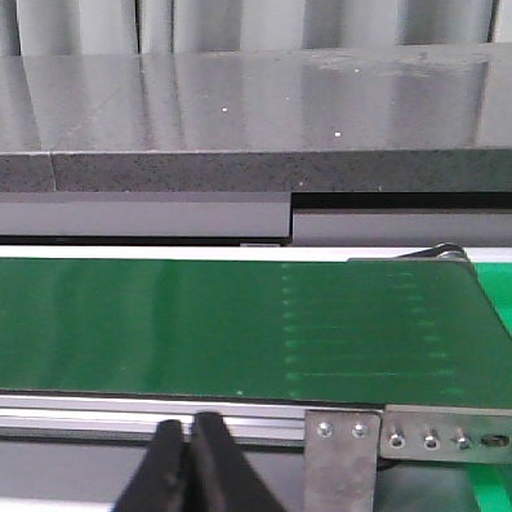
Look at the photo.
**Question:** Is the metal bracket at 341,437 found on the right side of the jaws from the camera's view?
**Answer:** Yes

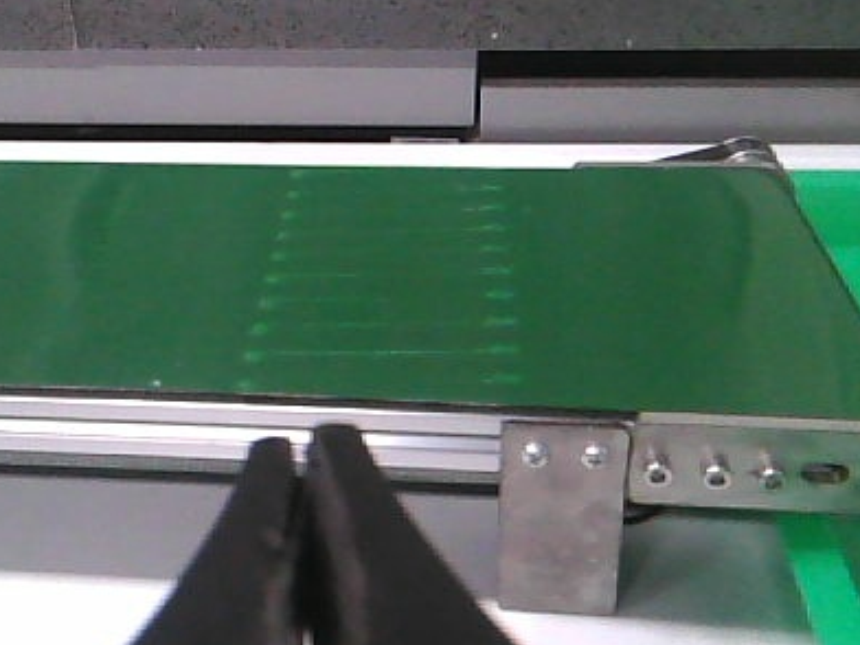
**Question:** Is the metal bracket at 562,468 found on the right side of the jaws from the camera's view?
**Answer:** Yes

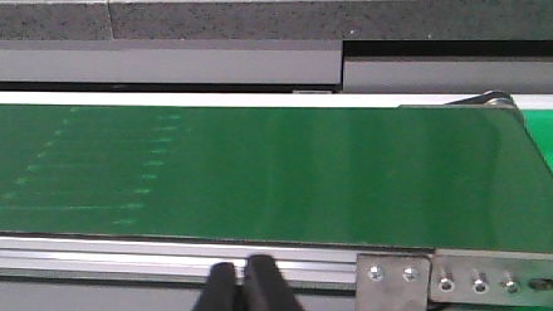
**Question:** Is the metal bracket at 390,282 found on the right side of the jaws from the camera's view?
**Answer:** Yes

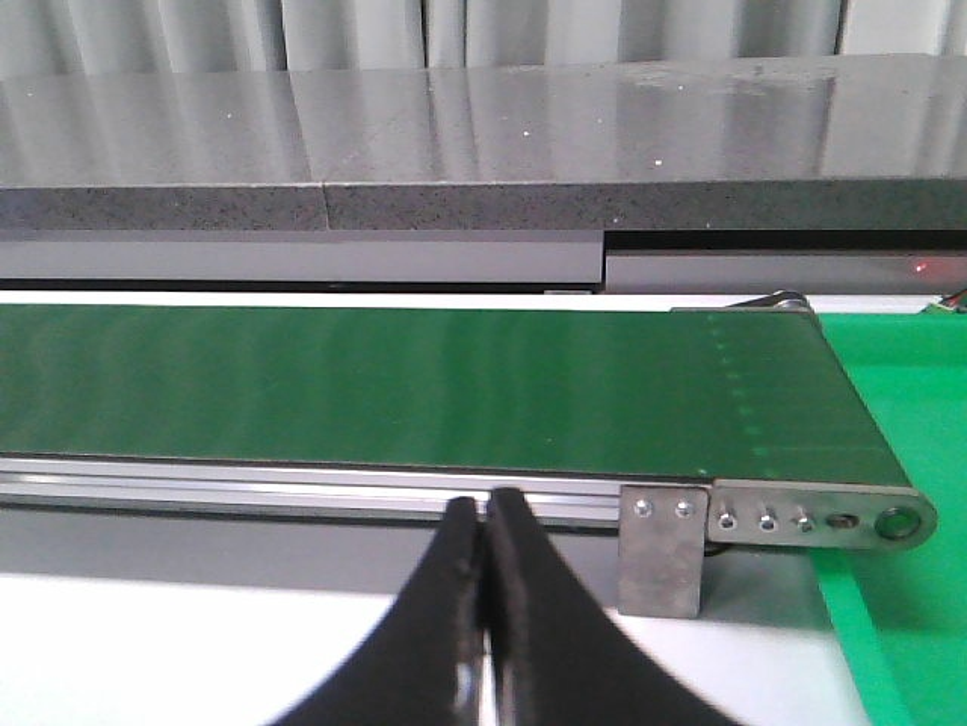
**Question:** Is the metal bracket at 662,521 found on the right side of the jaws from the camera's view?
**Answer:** Yes

